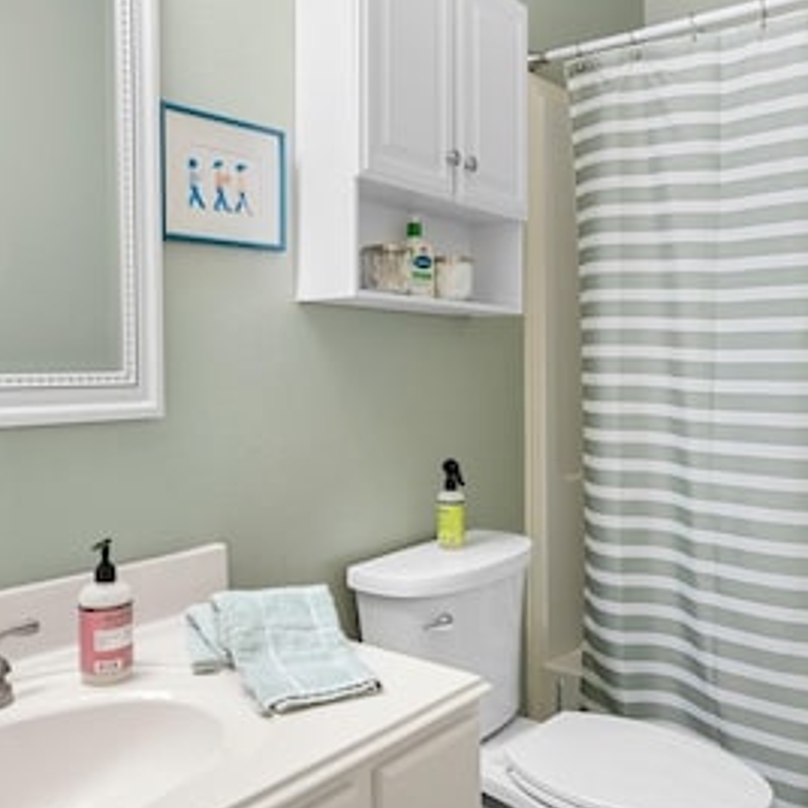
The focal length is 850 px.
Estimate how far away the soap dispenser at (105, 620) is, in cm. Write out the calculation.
Edge pixels: (105, 538), (105, 684)
Real size ~ 18.4 cm
Size in the image = 684 - 538 = 146 px
Depth = focal length * real size / size in the image = 850 * 18.4 / 146 = 107.1 cm
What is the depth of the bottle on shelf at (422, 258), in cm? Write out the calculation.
Edge pixels: (418, 217), (422, 297)
Real size ~ 15.2 cm
Size in the image = sqrt((422 - 418)**2 + (297 - 217)**2) = 80 px
Depth = focal length * real size / size in the image = 850 * 15.2 / 80 = 161.5 cm
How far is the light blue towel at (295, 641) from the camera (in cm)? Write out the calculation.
Edge pixels: (191, 665), (368, 665)
Real size ~ 23.3 cm
Size in the image = 368 - 191 = 177 px
Depth = focal length * real size / size in the image = 850 * 23.3 / 177 = 111.9 cm
